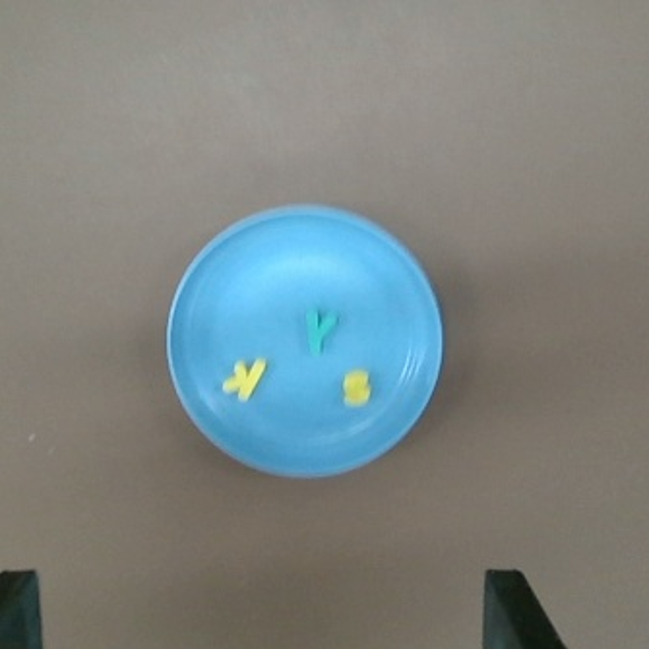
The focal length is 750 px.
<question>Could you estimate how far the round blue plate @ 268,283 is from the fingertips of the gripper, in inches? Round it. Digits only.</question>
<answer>16</answer>
